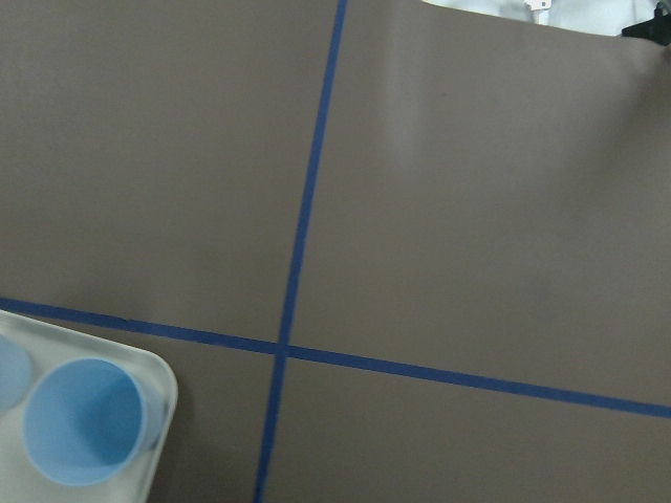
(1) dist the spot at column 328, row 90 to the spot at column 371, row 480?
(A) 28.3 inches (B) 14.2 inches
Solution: B
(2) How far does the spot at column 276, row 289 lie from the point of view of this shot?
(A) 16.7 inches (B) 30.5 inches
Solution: A
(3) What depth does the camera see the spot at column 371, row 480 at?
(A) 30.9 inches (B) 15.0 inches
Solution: B
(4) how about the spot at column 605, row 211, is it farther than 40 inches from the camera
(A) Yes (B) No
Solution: B
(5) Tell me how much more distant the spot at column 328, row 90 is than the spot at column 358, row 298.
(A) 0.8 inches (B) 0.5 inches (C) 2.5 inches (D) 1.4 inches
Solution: C
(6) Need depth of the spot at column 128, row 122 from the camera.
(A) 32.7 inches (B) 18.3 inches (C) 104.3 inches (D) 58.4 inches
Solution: B
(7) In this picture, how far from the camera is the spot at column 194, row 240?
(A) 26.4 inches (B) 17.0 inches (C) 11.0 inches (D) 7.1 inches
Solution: B
